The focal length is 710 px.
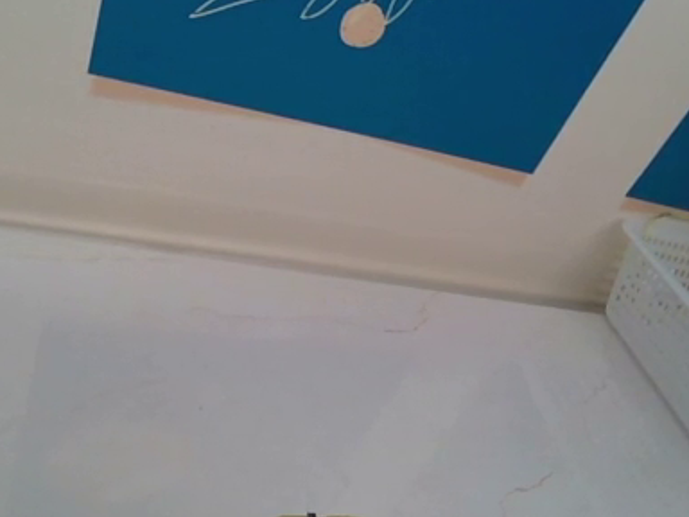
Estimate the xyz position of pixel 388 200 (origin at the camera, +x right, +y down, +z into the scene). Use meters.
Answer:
(0.040, -0.054, 0.661)

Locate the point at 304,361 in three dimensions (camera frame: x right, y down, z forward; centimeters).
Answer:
(-3.2, 8.0, 54.6)

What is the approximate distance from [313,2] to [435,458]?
0.35 m

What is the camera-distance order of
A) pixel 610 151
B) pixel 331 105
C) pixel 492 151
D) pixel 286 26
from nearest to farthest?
pixel 286 26 → pixel 331 105 → pixel 492 151 → pixel 610 151

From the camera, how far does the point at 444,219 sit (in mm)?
698

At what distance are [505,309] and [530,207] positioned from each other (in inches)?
4.17

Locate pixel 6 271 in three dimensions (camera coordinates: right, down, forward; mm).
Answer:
(-244, 10, 495)

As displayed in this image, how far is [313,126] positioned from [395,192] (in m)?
0.11

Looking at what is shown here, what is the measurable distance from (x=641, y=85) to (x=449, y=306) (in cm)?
26.5

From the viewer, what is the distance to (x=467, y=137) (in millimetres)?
642

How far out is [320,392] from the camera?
0.53 meters

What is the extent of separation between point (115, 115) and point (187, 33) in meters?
0.08

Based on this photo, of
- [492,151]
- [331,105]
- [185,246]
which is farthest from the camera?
[492,151]

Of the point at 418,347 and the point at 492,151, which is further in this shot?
the point at 492,151

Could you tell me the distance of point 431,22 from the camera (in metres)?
0.56

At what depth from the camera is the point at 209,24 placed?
1.671 ft

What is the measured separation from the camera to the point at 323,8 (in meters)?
0.53

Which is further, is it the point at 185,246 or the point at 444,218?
the point at 444,218

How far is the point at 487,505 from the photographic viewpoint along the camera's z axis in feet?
1.65

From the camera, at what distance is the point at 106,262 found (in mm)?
545

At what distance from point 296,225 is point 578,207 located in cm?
29.9

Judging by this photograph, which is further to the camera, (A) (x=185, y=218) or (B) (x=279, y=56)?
(A) (x=185, y=218)

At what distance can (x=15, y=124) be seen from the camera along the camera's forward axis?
0.51m
